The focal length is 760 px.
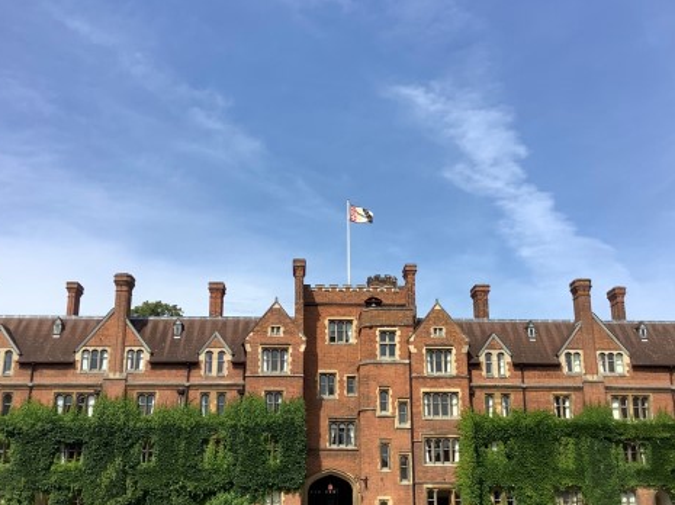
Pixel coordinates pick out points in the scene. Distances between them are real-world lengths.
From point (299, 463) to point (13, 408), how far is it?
1741 cm

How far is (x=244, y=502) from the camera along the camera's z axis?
42.7 metres

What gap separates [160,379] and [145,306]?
22.5 m

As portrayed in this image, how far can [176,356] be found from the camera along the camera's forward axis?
1863 inches

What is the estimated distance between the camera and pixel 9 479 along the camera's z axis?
43748mm

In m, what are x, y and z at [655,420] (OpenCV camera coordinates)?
(19.14, 10.11, 44.82)

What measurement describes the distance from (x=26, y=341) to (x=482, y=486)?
2961 cm

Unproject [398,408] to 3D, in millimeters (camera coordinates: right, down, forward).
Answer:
(3643, 9320, 45023)

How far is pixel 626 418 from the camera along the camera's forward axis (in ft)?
151

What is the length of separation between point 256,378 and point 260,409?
80.2 inches

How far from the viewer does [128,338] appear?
156ft

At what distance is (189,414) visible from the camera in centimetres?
4491

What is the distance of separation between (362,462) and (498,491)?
8129 mm

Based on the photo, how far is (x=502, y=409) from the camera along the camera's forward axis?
46.2 metres

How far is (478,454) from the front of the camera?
143ft

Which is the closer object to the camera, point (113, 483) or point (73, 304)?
point (113, 483)

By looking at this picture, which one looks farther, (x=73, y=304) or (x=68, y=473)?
(x=73, y=304)

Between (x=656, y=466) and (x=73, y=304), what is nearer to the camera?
(x=656, y=466)

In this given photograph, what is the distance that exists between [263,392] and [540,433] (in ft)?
54.4

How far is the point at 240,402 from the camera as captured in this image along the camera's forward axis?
4507cm

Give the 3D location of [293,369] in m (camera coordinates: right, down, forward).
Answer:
(-2.63, 7.10, 46.07)
